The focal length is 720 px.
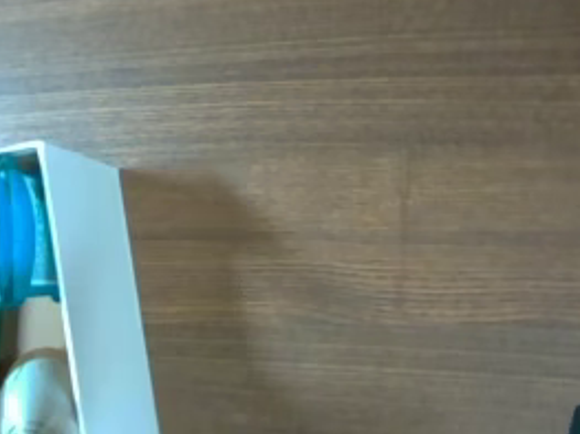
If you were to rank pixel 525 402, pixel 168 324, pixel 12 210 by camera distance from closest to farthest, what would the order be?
pixel 12 210
pixel 525 402
pixel 168 324

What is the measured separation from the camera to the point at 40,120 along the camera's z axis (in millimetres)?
471

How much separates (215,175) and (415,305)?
14.5 cm

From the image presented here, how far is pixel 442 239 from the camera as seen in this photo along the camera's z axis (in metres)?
0.426

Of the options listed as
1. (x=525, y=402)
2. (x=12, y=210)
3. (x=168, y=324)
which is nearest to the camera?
(x=12, y=210)

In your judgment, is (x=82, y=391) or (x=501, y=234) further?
(x=501, y=234)

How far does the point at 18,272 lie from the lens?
0.341 meters

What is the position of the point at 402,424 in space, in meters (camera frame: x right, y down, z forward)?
(0.063, 0.118, 0.422)

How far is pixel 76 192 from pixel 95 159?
8.2 centimetres

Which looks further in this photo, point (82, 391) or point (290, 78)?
point (290, 78)

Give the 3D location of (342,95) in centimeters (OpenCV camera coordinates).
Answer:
(3.2, -7.5, 44.1)

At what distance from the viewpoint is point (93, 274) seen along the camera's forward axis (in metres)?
0.385

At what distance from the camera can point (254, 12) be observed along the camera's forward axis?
45.4 cm

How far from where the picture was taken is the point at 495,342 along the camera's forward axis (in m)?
0.418

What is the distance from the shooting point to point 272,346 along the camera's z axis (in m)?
0.436

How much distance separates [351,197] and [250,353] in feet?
0.370

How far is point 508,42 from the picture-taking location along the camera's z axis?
42.9cm

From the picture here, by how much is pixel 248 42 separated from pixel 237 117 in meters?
0.049

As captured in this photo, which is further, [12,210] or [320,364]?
[320,364]

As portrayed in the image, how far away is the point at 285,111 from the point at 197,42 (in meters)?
0.075

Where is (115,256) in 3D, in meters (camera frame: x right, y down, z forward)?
(-0.105, 0.023, 0.424)

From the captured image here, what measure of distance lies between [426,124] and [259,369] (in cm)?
17.8

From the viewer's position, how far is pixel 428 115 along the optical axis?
0.433m
